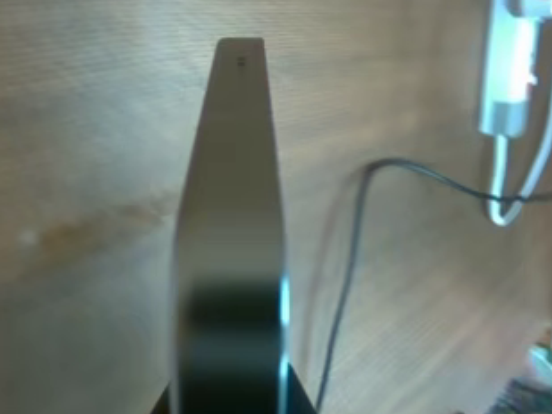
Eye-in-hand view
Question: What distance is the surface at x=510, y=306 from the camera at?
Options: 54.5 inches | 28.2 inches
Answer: 28.2 inches

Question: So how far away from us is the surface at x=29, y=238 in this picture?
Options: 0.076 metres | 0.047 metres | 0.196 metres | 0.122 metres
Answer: 0.196 metres

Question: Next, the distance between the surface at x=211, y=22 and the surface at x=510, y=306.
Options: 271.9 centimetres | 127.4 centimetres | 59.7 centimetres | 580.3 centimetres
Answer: 59.7 centimetres

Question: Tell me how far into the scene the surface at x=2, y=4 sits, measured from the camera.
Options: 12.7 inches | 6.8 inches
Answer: 6.8 inches

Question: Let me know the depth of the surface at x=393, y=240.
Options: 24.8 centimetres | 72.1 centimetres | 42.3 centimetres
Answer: 42.3 centimetres

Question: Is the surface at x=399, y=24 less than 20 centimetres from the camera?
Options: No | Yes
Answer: No

